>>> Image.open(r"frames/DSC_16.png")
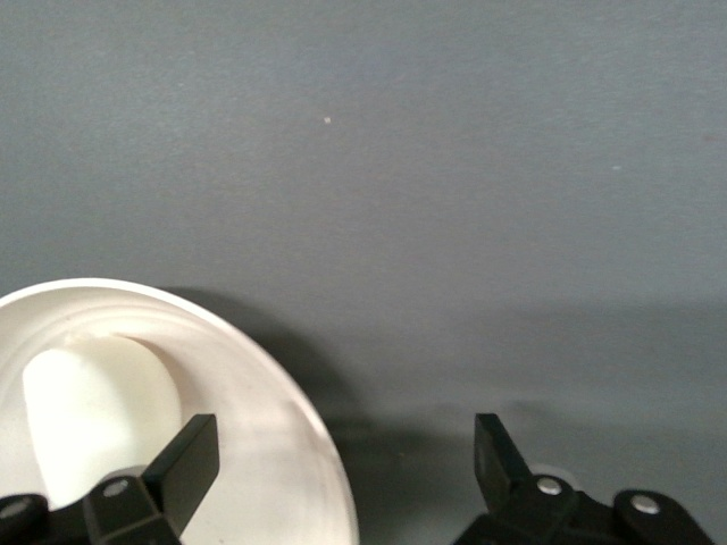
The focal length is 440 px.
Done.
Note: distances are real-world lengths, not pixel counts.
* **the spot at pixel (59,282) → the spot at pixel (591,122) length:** 204 mm.
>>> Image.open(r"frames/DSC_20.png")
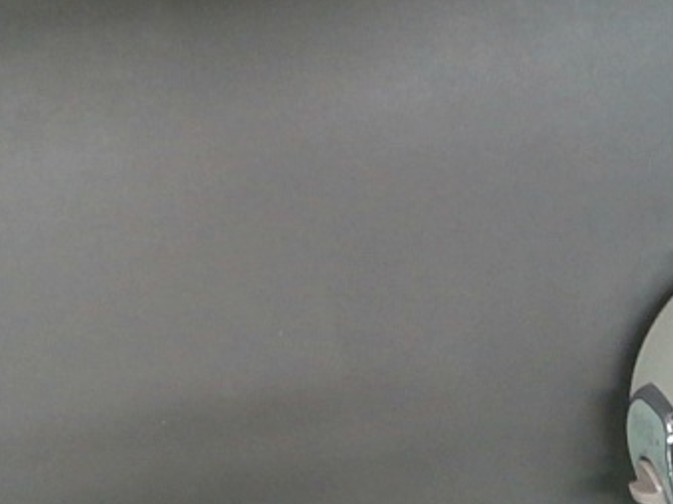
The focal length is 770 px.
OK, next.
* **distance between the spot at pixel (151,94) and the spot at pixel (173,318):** 177 mm.
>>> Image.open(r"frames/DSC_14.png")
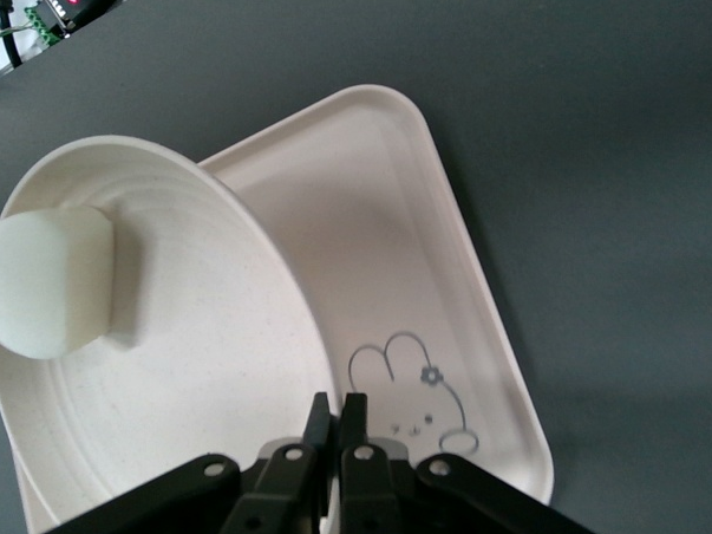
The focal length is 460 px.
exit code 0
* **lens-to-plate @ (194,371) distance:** 195 mm.
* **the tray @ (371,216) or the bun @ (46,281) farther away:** The tray.
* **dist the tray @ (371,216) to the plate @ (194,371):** 110 mm.
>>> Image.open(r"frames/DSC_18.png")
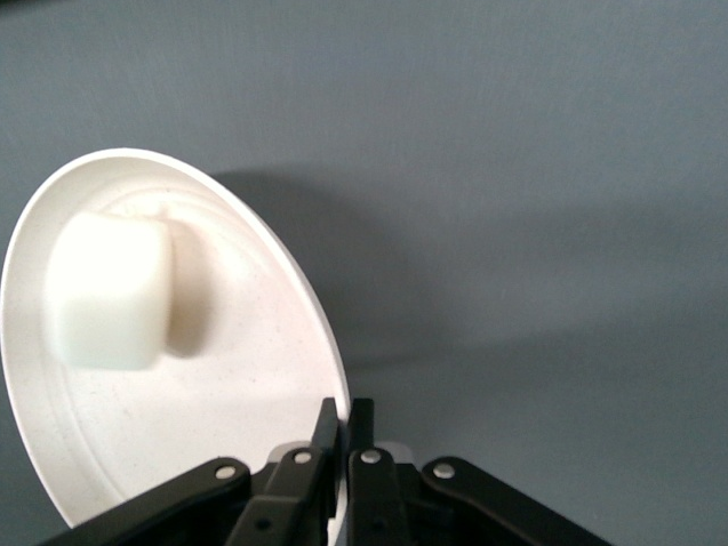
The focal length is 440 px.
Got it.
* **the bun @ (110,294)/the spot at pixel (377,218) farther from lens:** The spot at pixel (377,218).
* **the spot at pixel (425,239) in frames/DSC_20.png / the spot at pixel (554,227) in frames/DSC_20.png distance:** 94 mm.
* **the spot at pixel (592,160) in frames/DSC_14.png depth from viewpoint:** 204 mm.
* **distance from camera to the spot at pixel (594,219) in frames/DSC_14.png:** 202 mm.
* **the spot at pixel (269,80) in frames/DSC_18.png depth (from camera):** 218 mm.
